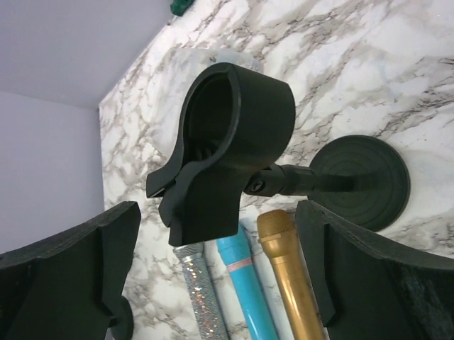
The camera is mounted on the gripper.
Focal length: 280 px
In a top-bottom mirrored copy of this photo, which side shows the black stand located at [357, 177], left or right?
Options: right | left
right
For a grab at the centre of this view, which way should the robot correct to get the black stand located at [357, 177], right or left?
Options: left | right
right
